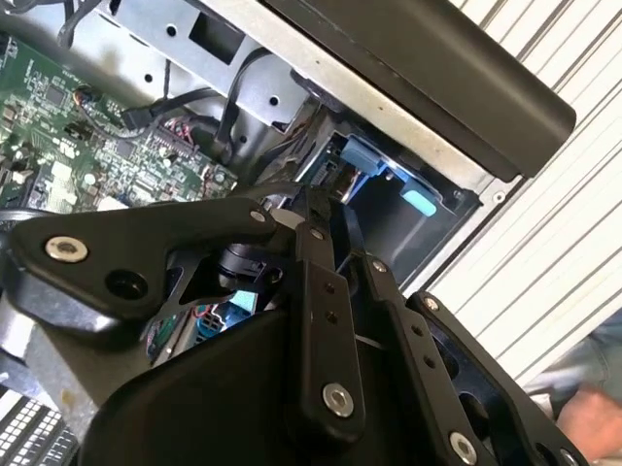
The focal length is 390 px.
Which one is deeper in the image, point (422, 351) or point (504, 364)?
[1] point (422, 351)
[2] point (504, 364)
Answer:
2
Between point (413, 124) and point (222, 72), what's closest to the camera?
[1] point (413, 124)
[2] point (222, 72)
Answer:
1
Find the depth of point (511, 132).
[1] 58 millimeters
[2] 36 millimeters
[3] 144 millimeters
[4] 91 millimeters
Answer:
3
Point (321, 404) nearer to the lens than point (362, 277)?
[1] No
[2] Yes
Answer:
2
